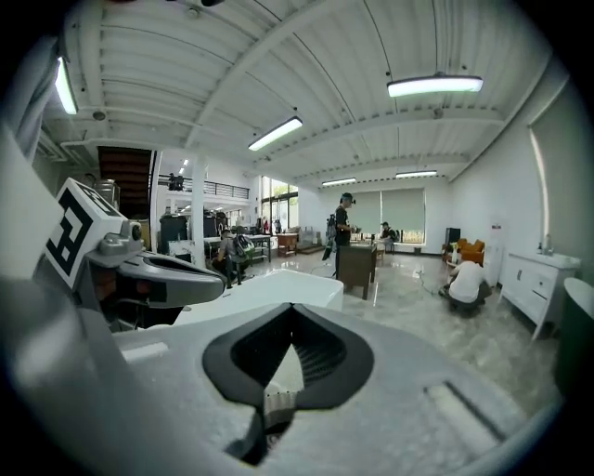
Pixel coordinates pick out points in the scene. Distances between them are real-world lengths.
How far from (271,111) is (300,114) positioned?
0.44 meters

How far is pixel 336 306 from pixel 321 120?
2.56 m

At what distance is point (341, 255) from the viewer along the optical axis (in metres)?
1.88

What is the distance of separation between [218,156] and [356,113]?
2778 mm

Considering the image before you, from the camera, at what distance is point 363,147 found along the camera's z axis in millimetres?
2582

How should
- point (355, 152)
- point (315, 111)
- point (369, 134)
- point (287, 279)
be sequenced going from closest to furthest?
point (287, 279) < point (315, 111) < point (369, 134) < point (355, 152)

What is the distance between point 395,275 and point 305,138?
3.27 meters

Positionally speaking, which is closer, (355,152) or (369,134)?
(369,134)

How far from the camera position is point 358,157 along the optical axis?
3060 millimetres

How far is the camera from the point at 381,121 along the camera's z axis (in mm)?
1555

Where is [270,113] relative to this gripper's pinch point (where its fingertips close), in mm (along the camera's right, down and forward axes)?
(-351, -1906, 1608)

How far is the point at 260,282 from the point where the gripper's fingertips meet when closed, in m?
1.14

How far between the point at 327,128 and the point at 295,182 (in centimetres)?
255.4

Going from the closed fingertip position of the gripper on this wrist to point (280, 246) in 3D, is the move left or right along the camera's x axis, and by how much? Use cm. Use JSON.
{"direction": "left", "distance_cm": 42.1}

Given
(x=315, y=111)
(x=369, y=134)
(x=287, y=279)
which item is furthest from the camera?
(x=369, y=134)

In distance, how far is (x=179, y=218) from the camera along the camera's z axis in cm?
238.4

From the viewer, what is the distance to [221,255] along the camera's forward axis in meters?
2.20

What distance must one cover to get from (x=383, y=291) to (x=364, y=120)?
2.71 m

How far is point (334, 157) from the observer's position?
316.9 cm

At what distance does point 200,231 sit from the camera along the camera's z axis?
244.9 centimetres

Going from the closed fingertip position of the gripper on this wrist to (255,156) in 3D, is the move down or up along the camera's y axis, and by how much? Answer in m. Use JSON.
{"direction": "up", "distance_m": 2.005}

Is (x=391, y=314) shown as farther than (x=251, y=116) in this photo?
No

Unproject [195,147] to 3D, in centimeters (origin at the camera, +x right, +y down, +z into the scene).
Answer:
(-198.3, -178.7, 219.5)

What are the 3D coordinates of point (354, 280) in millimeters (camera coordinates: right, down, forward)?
(821, 602, 1795)

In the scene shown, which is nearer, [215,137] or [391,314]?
[391,314]

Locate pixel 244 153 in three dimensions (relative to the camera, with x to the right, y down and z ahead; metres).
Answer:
(-1.165, -1.938, 2.922)

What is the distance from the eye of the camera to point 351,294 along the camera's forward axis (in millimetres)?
1910
